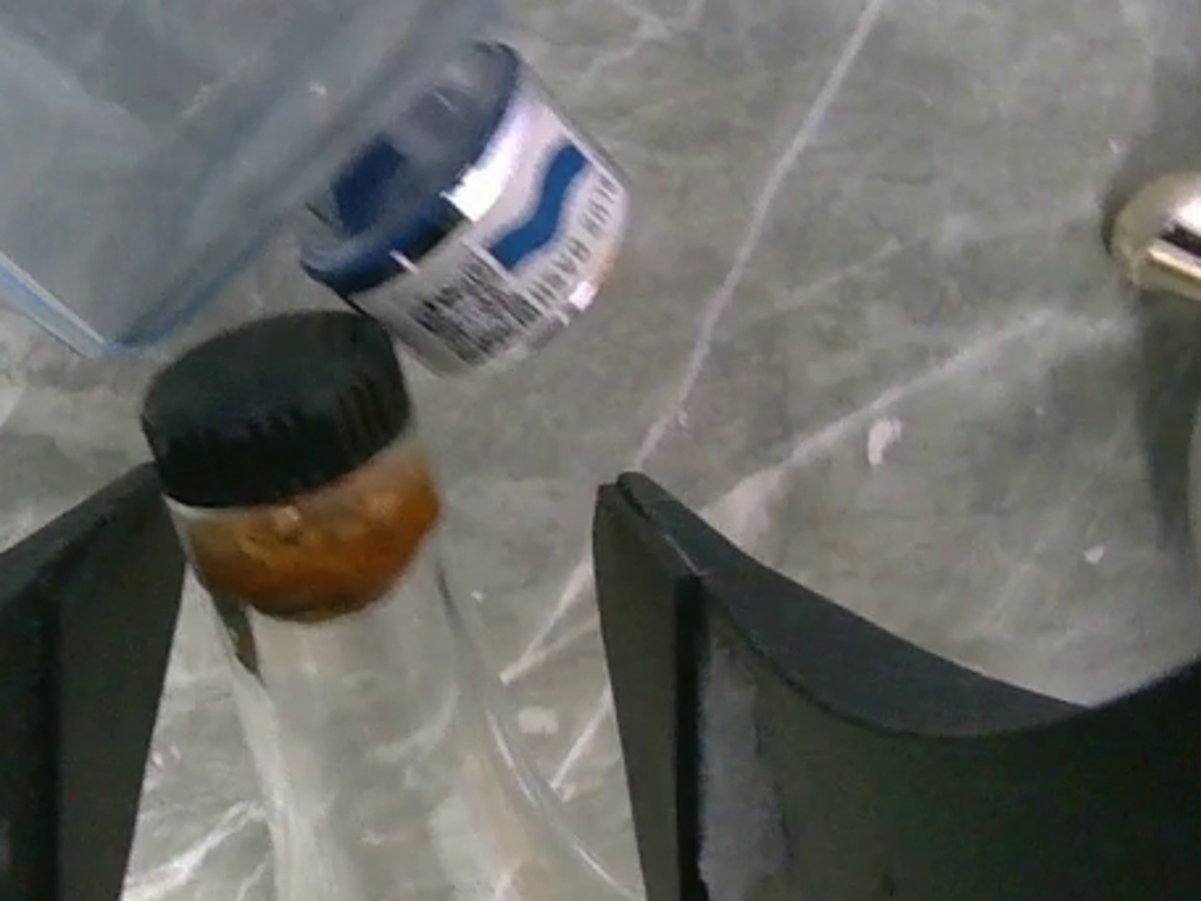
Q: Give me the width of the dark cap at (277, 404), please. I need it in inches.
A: 1.1 in
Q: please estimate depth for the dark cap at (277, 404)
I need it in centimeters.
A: 11.8 cm
